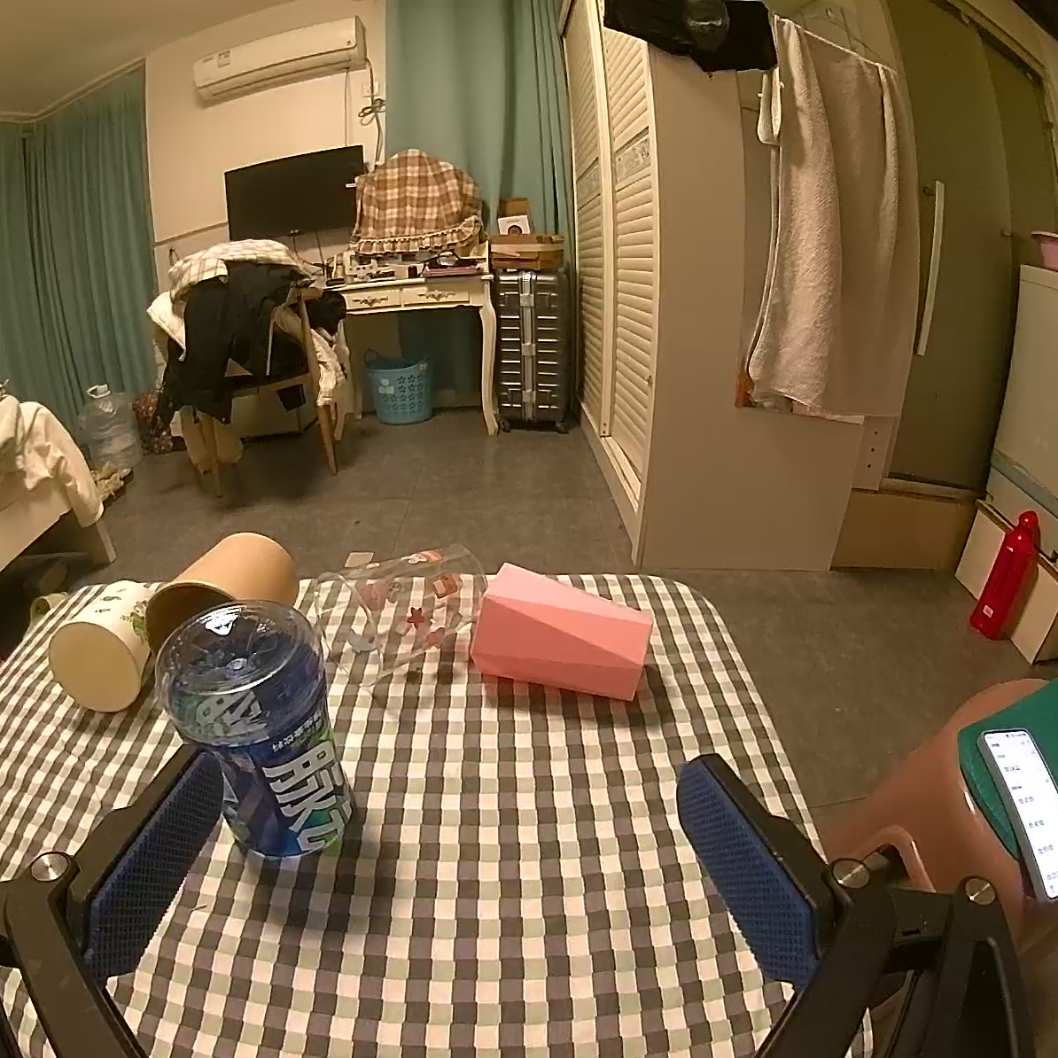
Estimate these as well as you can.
<question>Is the width of the pink faceted cup at (564, 643) above 9cm? Return JSON.</question>
<answer>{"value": false}</answer>
<question>Can you see whether the pink faceted cup at (564, 643) or the blue plastic cup at (259, 727) is farther from the camera? Return JSON.</question>
<answer>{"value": "pink faceted cup"}</answer>
<question>Give me a length estimate for the pink faceted cup at (564, 643). (in centimeters) Return JSON.</question>
<answer>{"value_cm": 10}</answer>
